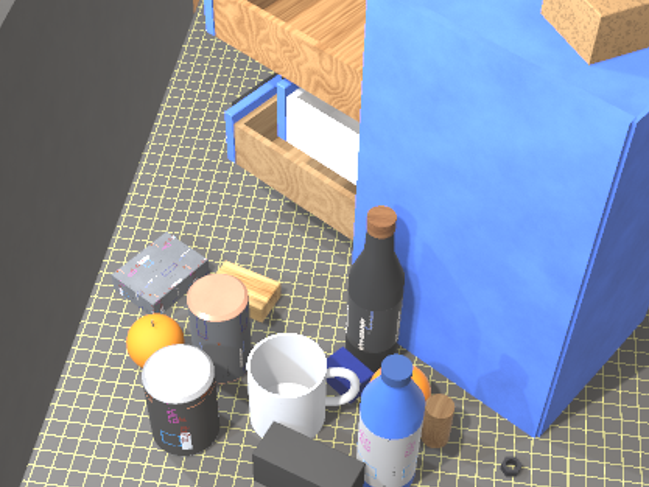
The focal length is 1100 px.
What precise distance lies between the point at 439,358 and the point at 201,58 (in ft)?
2.096

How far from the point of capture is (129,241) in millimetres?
1385

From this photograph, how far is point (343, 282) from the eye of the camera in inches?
53.01

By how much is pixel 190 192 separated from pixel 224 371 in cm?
31.2

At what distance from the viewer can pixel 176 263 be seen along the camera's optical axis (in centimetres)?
132.4

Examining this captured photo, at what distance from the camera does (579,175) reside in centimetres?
92.7

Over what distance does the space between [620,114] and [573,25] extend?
0.305ft

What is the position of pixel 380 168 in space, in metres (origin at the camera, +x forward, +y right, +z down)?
(1.114, 0.057, -0.075)

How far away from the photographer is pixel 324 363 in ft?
3.776

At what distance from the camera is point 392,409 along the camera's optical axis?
1.045 meters

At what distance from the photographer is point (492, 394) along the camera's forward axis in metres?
1.209

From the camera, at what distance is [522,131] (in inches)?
37.20

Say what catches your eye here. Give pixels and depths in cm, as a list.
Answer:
- bottle (391,428): 105.3 cm
- can (181,399): 110.0 cm
- box (161,274): 131.3 cm

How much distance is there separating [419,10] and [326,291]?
47.1cm

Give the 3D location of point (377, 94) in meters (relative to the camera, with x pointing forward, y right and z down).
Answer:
(1.050, 0.050, -0.142)
